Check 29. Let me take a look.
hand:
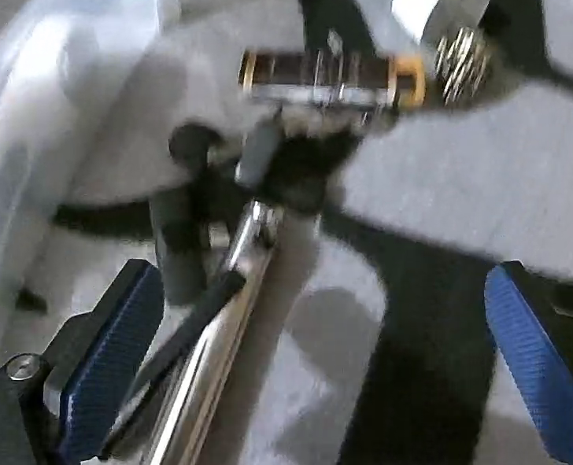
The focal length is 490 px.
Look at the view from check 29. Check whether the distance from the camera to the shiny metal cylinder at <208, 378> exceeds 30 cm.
no

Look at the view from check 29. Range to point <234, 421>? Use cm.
14.4

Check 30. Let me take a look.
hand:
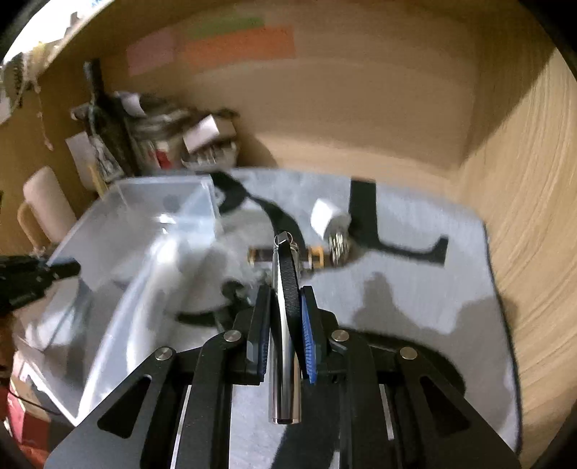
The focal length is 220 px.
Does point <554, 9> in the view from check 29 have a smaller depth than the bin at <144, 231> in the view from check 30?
yes

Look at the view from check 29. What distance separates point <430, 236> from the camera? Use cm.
17.2

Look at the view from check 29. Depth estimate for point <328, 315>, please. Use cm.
16.0

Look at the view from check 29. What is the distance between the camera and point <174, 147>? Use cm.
17.9

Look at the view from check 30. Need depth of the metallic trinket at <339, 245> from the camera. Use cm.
22.4

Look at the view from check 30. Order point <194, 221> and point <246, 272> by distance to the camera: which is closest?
point <246, 272>

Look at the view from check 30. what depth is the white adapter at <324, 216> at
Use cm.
24.7

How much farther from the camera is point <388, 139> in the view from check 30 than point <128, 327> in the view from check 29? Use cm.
23.3

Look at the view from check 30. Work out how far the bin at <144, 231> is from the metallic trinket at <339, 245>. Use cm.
26.6

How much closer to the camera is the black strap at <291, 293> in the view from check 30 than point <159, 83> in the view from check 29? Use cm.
10.1

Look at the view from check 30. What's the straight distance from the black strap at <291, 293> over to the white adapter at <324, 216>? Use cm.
15.5

